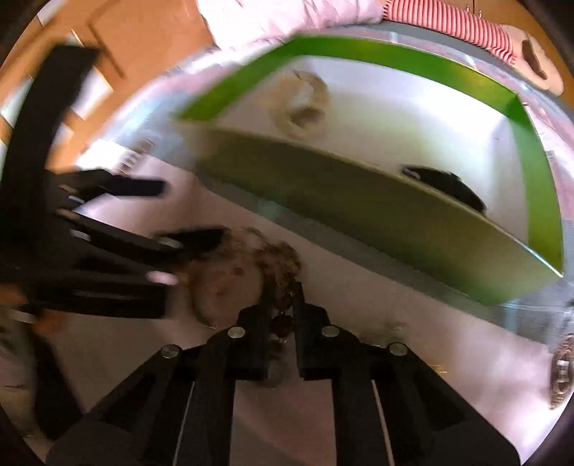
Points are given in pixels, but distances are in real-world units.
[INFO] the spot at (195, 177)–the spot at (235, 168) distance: 8 cm.
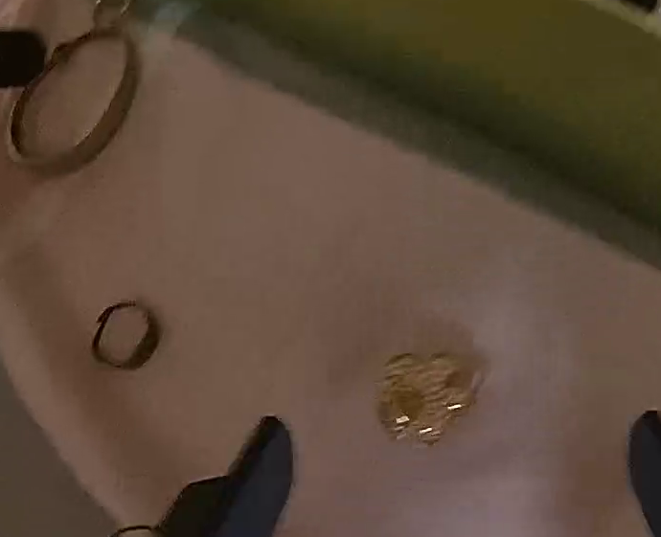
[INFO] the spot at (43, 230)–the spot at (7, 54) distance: 6 cm.
